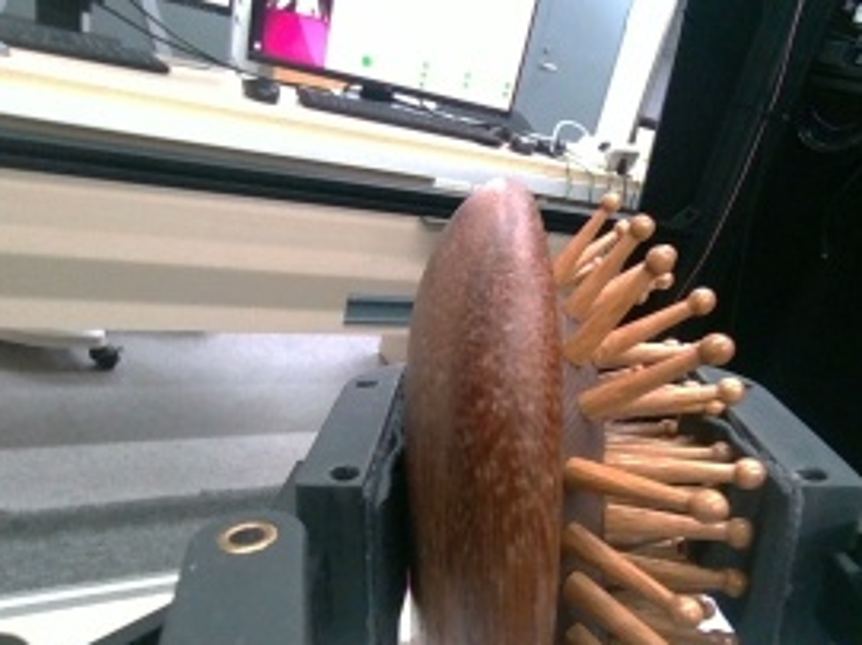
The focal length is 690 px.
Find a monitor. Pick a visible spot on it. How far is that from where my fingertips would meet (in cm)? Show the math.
Where the fingertips would meet: at (537, 426), depth ≈ 11.4 cm
Monitor: at (437, 52), depth ≈ 153.8 cm
Forward = object depth - fingertip depth = 153.8 - 11.4 = 142.4 cm
Right of the fingertips ≈ -10.2 cm
Down from the fingertips ≈ -74.4 cm
Distance = √(forward² + right² + down²) = √(142.4² + (-10.2)² + (-74.4)²) = 161.0 cm
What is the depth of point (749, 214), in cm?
126.3
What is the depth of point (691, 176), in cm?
126.1
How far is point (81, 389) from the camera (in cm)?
158.6
